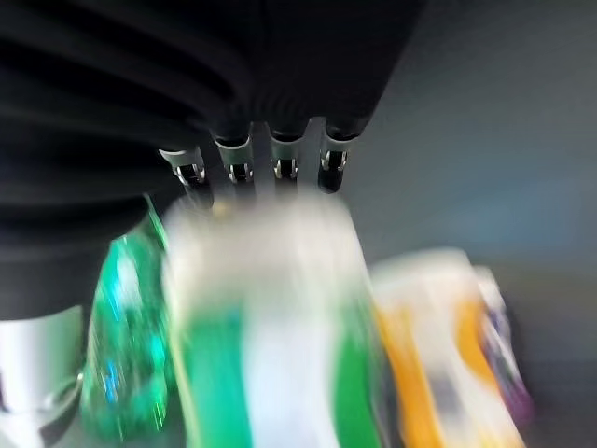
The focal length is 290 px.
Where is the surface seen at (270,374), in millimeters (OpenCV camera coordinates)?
(-4, 35, 76)

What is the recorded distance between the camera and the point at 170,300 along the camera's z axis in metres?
0.083

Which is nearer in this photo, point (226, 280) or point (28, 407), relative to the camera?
point (226, 280)

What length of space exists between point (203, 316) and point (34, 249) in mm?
61

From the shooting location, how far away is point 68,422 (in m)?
0.159

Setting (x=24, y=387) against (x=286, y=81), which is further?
(x=24, y=387)

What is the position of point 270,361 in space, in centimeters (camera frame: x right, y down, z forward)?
(-0.4, 3.2, 7.7)

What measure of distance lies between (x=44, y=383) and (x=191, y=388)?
11.9 cm

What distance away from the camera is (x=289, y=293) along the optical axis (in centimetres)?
8.2

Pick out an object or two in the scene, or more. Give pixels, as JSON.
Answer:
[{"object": "can", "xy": [270, 327]}, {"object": "orange pack", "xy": [438, 372]}]

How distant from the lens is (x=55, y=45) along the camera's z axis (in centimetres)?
3.6

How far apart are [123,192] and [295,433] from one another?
6.9 centimetres

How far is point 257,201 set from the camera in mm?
91

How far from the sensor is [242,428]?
71 mm

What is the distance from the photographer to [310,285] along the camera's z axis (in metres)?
0.083

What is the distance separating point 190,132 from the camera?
0.199ft

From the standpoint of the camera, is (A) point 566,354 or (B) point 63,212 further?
(A) point 566,354

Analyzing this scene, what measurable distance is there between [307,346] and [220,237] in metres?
0.039
